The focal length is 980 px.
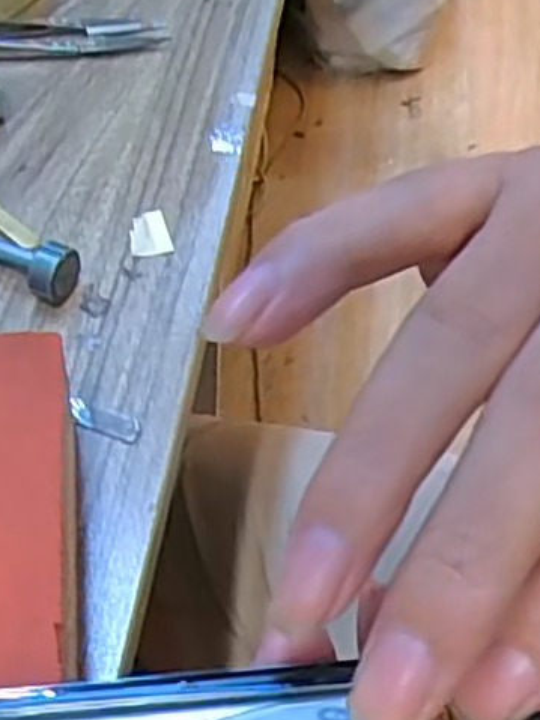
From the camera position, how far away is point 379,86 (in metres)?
1.62

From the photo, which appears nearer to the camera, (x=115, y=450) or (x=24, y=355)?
(x=24, y=355)

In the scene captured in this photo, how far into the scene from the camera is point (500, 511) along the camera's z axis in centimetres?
14.9

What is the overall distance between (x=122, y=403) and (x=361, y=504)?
14.4cm

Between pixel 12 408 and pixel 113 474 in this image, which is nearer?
pixel 12 408

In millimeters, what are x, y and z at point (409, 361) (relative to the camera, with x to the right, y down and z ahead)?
(22, 0, 154)

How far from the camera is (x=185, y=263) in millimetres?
322

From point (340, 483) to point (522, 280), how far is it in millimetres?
44

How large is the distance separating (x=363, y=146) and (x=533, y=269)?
147.9cm

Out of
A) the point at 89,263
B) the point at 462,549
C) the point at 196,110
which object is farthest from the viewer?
the point at 196,110

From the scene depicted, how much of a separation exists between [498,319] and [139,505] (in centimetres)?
13.7

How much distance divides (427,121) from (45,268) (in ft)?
4.67

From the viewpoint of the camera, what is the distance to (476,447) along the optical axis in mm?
149

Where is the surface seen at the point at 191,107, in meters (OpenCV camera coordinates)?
(-0.029, -0.094, 0.373)

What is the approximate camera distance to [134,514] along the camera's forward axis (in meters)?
0.26

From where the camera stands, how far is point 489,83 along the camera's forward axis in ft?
5.60

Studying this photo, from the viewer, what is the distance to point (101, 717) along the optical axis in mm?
158

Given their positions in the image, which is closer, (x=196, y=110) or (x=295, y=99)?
(x=196, y=110)

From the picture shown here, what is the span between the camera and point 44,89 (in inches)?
14.84

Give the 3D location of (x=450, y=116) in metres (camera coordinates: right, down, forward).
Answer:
(0.299, -0.402, 1.659)

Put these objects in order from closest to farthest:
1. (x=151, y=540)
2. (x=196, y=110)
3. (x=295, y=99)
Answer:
(x=151, y=540) → (x=196, y=110) → (x=295, y=99)

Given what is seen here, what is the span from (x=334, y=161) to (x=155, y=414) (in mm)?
1346

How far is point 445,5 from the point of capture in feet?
5.32
